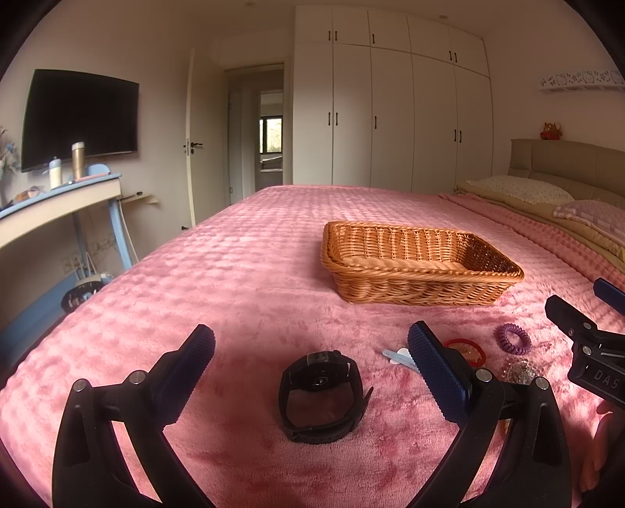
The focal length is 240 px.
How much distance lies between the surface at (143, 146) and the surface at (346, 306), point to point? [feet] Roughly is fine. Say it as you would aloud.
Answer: Six feet.
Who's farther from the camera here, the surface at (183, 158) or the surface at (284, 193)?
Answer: The surface at (183, 158).
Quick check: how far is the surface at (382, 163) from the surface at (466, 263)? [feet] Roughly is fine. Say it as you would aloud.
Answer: Six feet.
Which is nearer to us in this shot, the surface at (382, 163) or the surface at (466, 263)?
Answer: The surface at (466, 263).
